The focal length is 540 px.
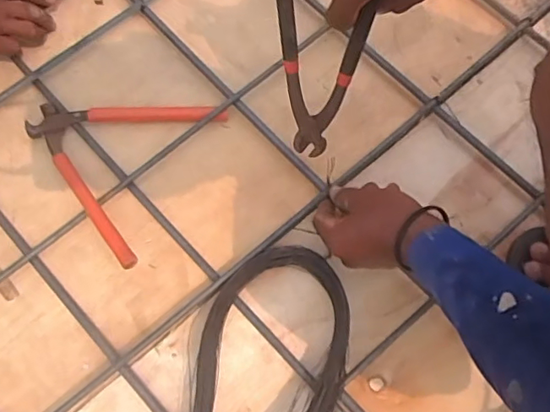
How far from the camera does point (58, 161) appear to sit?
0.56 meters

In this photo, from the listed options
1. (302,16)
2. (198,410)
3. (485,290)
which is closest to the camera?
(485,290)

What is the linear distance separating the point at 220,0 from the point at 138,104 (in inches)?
6.96

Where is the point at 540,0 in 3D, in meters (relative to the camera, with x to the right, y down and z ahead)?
(0.338, -0.262, 0.697)

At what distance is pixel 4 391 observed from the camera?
1.638 feet

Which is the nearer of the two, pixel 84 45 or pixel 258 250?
pixel 258 250

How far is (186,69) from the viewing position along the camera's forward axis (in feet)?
2.09

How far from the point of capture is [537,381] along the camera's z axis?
0.34 metres

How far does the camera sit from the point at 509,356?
36.7 cm

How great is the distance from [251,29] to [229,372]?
41.4 cm

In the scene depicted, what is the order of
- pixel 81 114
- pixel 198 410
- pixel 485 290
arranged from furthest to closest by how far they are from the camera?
pixel 81 114
pixel 198 410
pixel 485 290

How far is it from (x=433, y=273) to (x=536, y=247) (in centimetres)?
19.7

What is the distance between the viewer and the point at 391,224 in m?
0.48

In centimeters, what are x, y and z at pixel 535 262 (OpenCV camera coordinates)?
(26.4, 5.7, 55.5)

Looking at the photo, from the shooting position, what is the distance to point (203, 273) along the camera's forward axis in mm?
551

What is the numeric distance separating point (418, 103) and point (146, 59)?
330 mm

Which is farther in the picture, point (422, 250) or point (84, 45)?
point (84, 45)

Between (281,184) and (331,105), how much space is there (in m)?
0.11

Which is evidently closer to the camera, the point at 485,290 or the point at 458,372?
the point at 485,290

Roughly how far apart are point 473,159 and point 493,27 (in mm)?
187

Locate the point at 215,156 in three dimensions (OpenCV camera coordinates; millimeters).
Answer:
(-67, -56, 603)

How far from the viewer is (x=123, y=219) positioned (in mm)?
567

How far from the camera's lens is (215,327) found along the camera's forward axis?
0.52m
